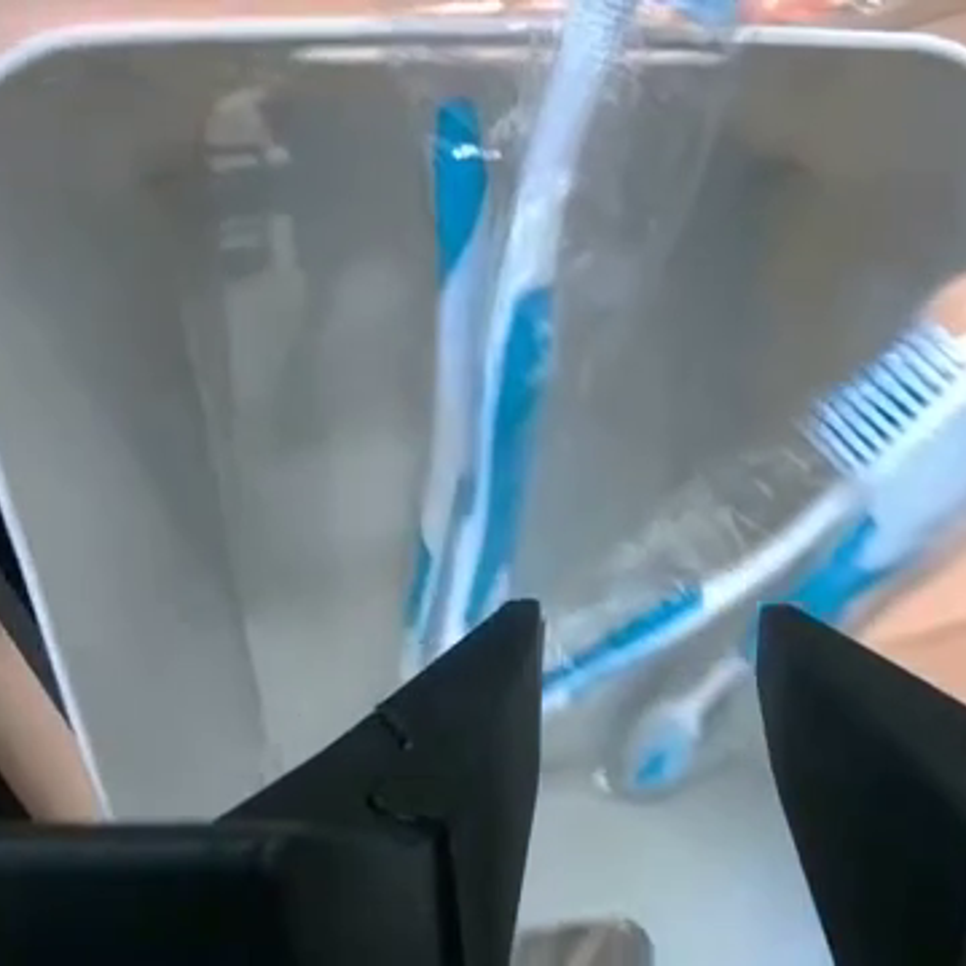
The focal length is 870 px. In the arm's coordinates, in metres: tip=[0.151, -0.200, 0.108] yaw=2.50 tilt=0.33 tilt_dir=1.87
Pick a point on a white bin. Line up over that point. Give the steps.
White bin: pixel (108, 538)
Going straight down, the gripper lands at: (493, 346)
Gap right in the image ≈ -0.074 m
Gap up in the image ≈ -0.005 m
Image right, in the arm's axes = (cos(yaw), sin(yaw)) = (cos(2.50), sin(2.50)) = (-0.801, 0.598)
Image up, in the arm's axes = (-sin(yaw), cos(yaw)) = (-0.598, -0.801)
Move = gap right × image right + gap up × image up = -0.074 × (-0.801, 0.598) + (-0.005) × (-0.598, -0.801) = (0.062, -0.040) m
Target = tip + move = (0.151, -0.200) + (0.062, -0.040) = (0.213, -0.240) m
Length of the move = √(0.062² + (-0.040)²) = 0.074 m
Lined up before the move (within 0.02 m)? 0.074 ≥ 0.02, so no
